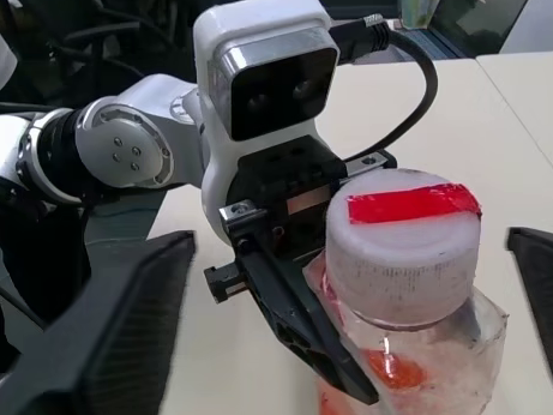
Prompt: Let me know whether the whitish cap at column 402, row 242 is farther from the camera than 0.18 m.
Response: no

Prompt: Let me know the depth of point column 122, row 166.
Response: 0.288 m

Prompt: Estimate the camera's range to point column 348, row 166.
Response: 0.206 m

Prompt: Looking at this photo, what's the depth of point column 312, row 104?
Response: 0.183 m

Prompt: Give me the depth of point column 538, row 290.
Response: 0.089 m

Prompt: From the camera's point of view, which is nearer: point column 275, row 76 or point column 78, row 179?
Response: point column 275, row 76

